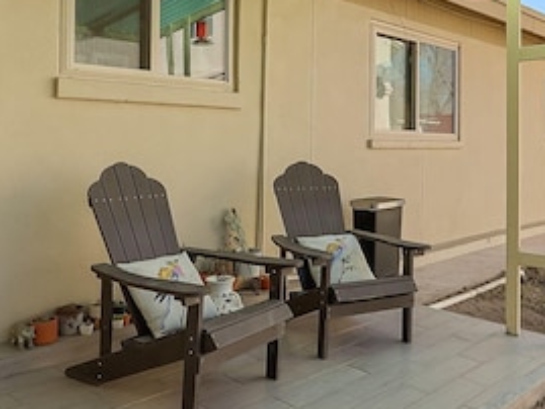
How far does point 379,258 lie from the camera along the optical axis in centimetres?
466

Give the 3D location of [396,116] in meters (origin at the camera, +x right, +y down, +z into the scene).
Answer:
(1.27, -0.91, 5.97)

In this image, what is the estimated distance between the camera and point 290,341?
376 centimetres

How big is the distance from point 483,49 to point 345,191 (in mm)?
3090

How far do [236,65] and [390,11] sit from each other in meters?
2.10

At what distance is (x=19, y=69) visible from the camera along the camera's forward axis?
3308mm

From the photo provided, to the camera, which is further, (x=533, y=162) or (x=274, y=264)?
(x=533, y=162)

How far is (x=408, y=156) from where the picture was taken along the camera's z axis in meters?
5.98

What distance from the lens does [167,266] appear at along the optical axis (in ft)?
10.4

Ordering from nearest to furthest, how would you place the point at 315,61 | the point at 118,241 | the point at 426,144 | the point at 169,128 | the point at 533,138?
the point at 118,241
the point at 169,128
the point at 315,61
the point at 426,144
the point at 533,138

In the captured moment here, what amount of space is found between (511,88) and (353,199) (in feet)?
6.45

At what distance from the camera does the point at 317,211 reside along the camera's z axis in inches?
164

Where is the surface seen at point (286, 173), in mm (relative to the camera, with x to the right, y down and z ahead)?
(109, -226, 4110)

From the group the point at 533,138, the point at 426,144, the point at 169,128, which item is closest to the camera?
the point at 169,128

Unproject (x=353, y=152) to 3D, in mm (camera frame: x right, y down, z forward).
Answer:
(749, -479, 5376)

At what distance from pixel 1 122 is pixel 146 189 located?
0.83 meters

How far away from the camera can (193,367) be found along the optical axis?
2647mm

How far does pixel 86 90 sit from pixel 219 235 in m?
1.41

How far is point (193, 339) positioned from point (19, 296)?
1.32 m

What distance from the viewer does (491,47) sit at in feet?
23.4

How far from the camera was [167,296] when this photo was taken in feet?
9.64

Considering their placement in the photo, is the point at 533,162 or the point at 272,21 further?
the point at 533,162
